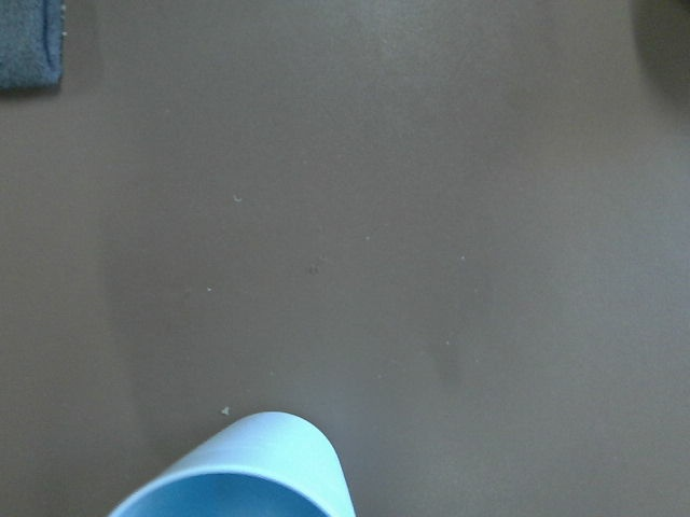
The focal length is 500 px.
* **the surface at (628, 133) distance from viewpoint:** 21 centimeters.
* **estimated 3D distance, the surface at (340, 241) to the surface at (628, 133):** 13 centimeters.
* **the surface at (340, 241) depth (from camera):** 21 centimeters.
